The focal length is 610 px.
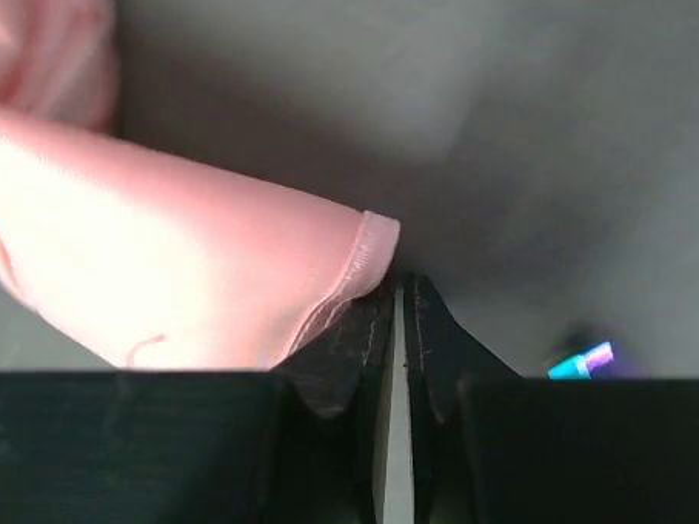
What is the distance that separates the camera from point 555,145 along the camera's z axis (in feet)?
0.423

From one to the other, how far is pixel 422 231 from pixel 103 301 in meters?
0.094

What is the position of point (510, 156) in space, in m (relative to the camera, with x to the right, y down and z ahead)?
(0.037, -0.024, 0.133)

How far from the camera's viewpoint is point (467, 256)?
0.477ft

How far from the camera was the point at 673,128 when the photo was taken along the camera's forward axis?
0.119m

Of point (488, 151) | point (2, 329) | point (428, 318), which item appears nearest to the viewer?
point (428, 318)

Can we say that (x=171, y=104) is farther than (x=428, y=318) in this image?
Yes

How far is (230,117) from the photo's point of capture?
6.14 inches

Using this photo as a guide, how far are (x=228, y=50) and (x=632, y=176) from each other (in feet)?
0.331

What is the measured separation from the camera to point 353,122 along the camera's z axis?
0.144 meters

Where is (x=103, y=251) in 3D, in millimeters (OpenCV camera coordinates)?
(-65, -3, 168)

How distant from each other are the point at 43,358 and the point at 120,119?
0.277 ft

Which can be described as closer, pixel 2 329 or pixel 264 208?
pixel 264 208

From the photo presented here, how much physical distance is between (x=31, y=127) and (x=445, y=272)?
11.0cm

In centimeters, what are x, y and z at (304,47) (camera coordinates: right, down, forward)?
(-1.1, -5.1, 14.2)

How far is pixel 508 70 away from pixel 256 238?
0.243 feet

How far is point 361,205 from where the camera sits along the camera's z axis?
0.151 meters

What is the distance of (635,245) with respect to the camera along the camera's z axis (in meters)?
0.130

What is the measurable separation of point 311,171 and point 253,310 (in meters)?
0.039

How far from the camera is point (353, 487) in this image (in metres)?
0.083

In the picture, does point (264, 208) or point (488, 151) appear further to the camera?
point (264, 208)

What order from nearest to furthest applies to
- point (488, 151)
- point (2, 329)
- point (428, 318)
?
point (428, 318), point (488, 151), point (2, 329)

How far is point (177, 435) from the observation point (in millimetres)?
35
